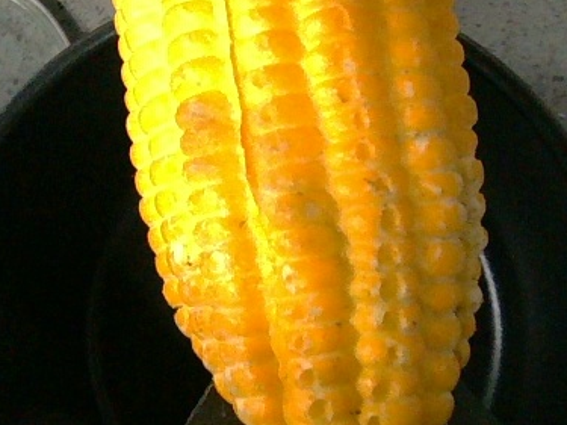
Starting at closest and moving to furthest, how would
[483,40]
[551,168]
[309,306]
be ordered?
1. [309,306]
2. [551,168]
3. [483,40]

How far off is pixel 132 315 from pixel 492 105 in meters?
0.142

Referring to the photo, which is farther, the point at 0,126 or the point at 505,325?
the point at 505,325

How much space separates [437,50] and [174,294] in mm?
45

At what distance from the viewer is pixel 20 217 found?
0.175 meters

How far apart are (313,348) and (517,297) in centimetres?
13.9

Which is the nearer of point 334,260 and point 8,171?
point 334,260

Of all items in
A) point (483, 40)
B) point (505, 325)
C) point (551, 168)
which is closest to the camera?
point (551, 168)

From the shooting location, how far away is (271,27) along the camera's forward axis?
0.070 metres

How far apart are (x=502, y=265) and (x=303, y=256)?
143 millimetres

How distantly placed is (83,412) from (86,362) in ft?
0.062

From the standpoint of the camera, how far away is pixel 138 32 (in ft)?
0.259

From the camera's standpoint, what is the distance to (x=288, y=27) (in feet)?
0.230

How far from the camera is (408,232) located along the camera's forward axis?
70 millimetres

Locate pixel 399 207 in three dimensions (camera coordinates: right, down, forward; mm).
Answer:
(13, -1, 70)

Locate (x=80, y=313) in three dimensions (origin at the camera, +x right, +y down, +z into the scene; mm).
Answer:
(-73, 36, 216)

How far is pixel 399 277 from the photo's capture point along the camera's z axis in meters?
0.069

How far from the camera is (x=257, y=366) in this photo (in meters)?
0.071

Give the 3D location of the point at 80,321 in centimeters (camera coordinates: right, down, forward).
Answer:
(-7.3, 3.9, 21.6)

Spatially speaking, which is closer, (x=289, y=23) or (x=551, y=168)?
(x=289, y=23)

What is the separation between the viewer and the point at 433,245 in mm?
71

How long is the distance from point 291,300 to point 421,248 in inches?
0.65

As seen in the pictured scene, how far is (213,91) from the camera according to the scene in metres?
0.072
